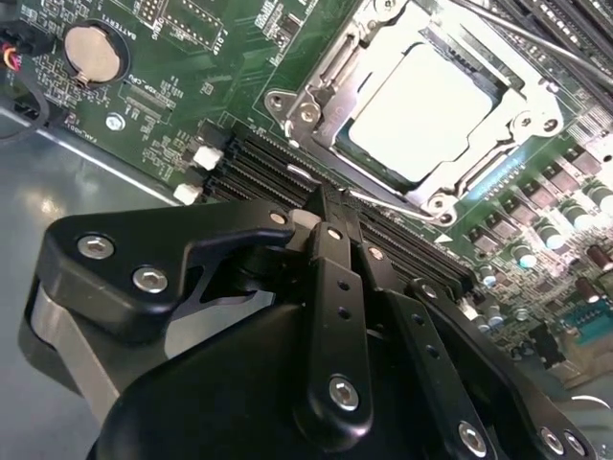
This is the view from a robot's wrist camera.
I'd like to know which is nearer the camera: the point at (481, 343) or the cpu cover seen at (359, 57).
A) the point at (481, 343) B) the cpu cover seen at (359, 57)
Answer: A
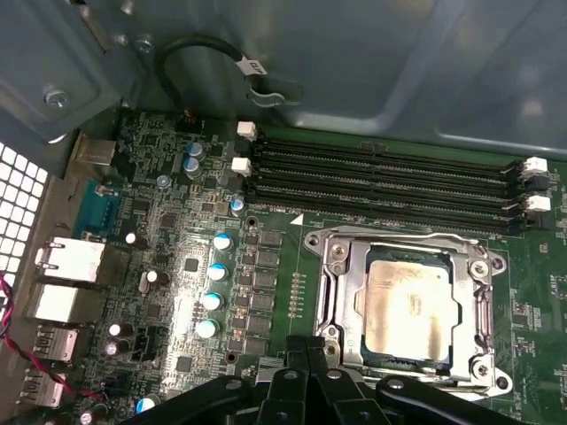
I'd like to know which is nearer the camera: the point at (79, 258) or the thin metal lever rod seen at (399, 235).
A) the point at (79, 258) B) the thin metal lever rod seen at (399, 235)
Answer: A
